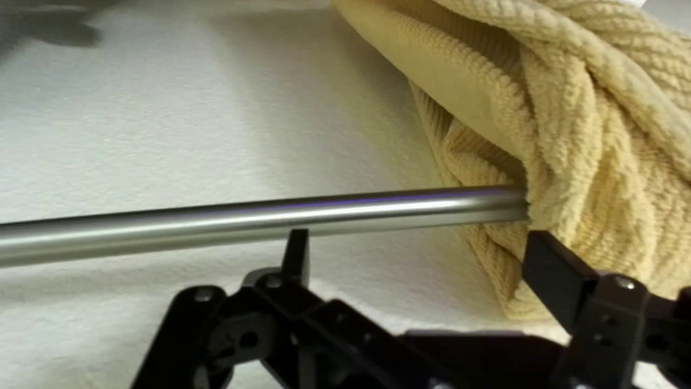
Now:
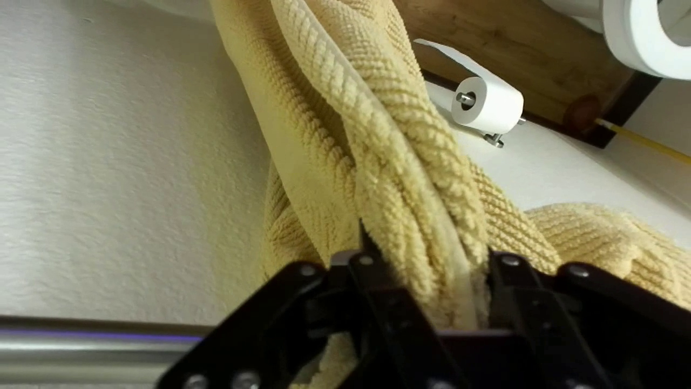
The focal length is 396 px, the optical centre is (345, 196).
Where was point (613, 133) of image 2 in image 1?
out of view
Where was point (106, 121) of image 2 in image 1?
[277, 102]
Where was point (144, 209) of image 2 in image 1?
[335, 156]
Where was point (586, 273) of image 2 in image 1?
on the gripper
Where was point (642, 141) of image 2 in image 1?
out of view
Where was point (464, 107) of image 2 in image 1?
out of view
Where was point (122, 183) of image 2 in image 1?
[312, 142]
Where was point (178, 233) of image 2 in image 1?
[366, 167]
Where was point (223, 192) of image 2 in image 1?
[384, 131]
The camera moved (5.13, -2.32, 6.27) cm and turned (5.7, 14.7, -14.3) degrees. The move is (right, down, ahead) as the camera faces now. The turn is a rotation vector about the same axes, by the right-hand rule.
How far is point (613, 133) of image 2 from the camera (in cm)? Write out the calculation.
In image 1: out of view, so can't triangulate
Estimated depth ≈ 143.5 cm
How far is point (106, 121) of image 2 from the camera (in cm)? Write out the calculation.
In image 1: (277, 102)
Lens distortion: small
Without the rotation = (277, 102) rotated by (-5.7, -14.7, 14.3) degrees = (192, 110)
Disparity in x = 192 - 106 = 86 px
Pixels from centre = 192 - 345 = -153 px
Depth = (focal length * move right - pixels from centre * move ahead) / disparity = (396 * 5.13 - (-153) * 6.27) / 86 = (2031.48 - (-959.31)) / 86 = 2990.79 / 86 = 34.8 cm
